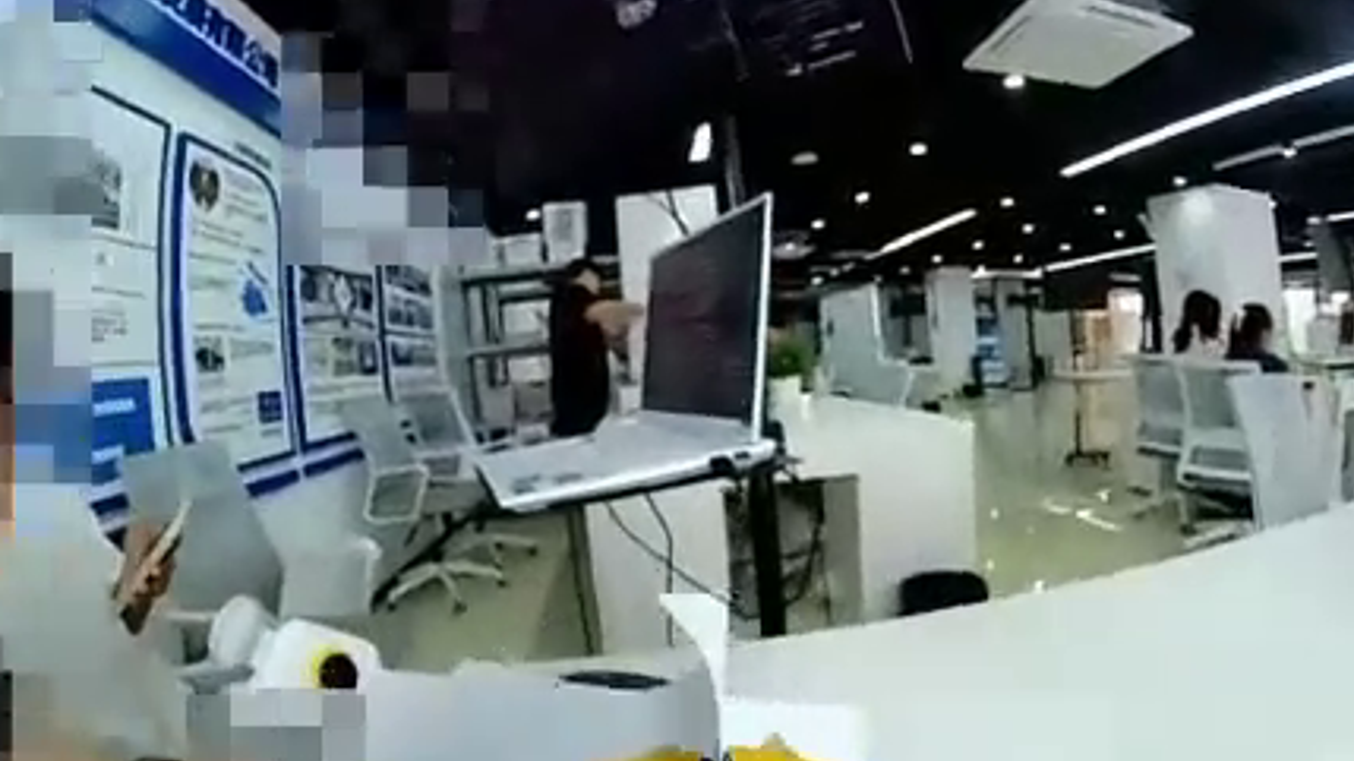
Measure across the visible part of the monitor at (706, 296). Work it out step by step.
Physical size ≈ 21.6 cm
Edges: (700, 415), (711, 226)
Apparent size = √((711 - 700)² + (415 - 226)²) = 189 px
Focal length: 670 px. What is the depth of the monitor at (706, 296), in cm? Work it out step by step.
Distance = focal length × physical size / apparent size = 670 × 21.6 / 189 = 76.6 cm
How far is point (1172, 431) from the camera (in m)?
2.826
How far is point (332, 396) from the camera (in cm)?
255.2
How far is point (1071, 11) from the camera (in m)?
2.139
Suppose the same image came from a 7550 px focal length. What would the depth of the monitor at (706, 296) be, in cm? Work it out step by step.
Distance = focal length × physical size / apparent size = 7550 × 21.6 / 189 = 862.9 cm
